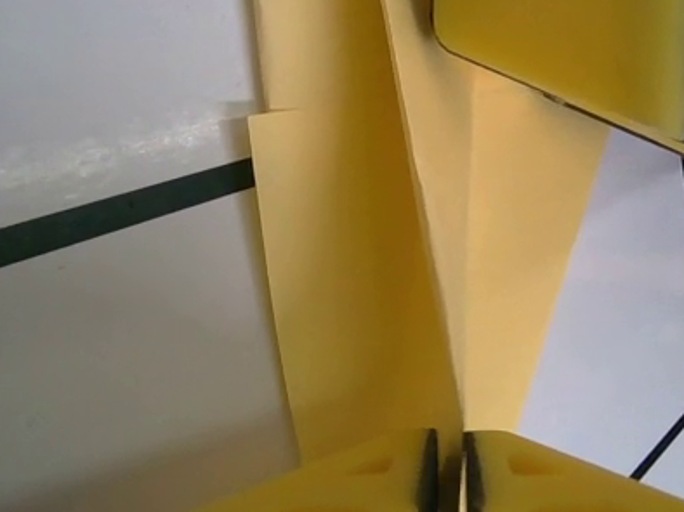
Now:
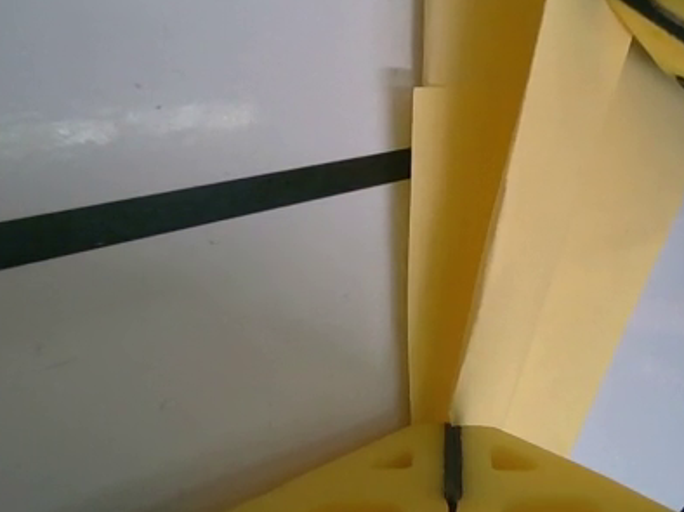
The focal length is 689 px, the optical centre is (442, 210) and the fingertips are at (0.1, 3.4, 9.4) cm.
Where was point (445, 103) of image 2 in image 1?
[295, 124]
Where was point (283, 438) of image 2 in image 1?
[167, 438]
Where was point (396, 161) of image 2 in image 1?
[240, 172]
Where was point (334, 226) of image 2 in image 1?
[195, 235]
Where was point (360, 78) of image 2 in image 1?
[195, 109]
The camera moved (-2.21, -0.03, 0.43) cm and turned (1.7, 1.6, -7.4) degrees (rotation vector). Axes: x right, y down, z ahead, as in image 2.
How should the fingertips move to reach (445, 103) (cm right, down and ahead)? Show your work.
Same point in image 1: (295, 124)
Lens distortion: small
With the camera's turn undone = (295, 124) rotated by (-1.7, -1.6, 7.4) degrees = (286, 125)
Disparity in x = 286 - 445 = -159 px
Pixels from centre = 286 - 442 = -156 px
Depth = (focal length * move right - pixels from centre * move ahead) / disparity = (689 * (-2.21) - (-156) * 0.43) / (-159) = (-1522.69 - (-67.08)) / (-159) = -1455.61 / (-159) = 9.2 cm
Right of the camera = (x - centre x) * depth / focal length = (445 - 442) * 9.2 / 689 = 0.0 cm
Down from the camera = (y - centre y) * depth / focal length = (103 - 210) * 9.2 / 689 = -1.4 cm
From the fingertips = (right, down, depth) - fingertips = (0.0, -1.4, 9.2) - (0.1, 3.4, 9.4) = (-0.1, -4.8, -0.2) cm
Between the fingers? no
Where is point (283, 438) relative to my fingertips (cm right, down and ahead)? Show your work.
Same point in image 1: (167, 438)
Lens distortion: small
With the camera's turn undone = (167, 438) rotated by (-1.7, -1.6, 7.4) degrees = (113, 424)
Disparity in x = 113 - 283 = -170 px
Pixels from centre = 113 - 442 = -329 px
Depth = (focal length * move right - pixels from centre * move ahead) / disparity = (689 * (-2.21) - (-329) * 0.43) / (-170) = (-1522.69 - (-141.47)) / (-170) = -1381.22 / (-170) = 8.1 cm
Right of the camera = (x - centre x) * depth / focal length = (283 - 442) * 8.1 / 689 = -1.9 cm
Down from the camera = (y - centre y) * depth / focal length = (438 - 210) * 8.1 / 689 = 2.7 cm
From the fingertips = (right, down, depth) - fingertips = (-1.9, 2.7, 8.1) - (0.1, 3.4, 9.4) = (-2.0, -0.7, -1.3) cm
Between the fingers? maybe
